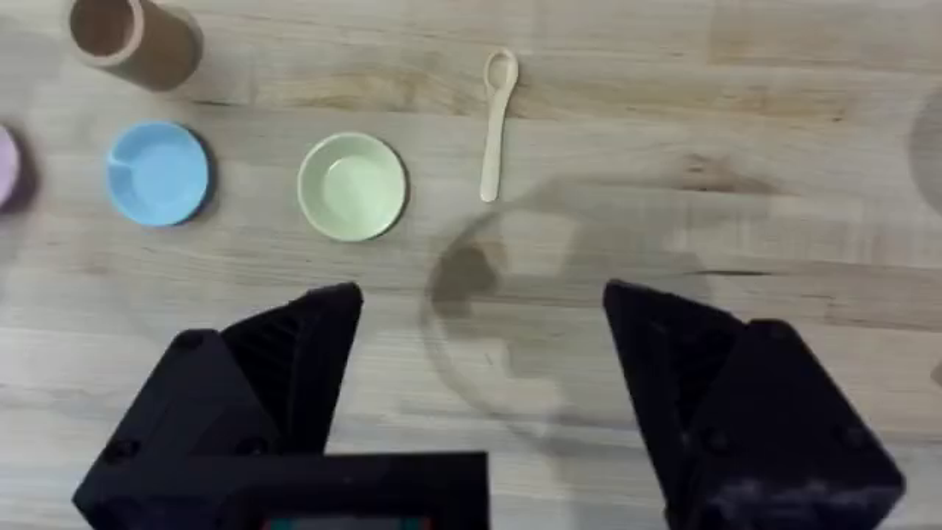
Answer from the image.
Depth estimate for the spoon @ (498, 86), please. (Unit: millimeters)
Somewhere near 391 millimeters.
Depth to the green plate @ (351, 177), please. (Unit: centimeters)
39.8 centimeters or so.
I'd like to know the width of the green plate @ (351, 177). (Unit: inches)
About 3.1 inches, judging by the image.
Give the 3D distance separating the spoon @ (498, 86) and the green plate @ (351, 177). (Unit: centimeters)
About 12.7 centimeters, straight-line.
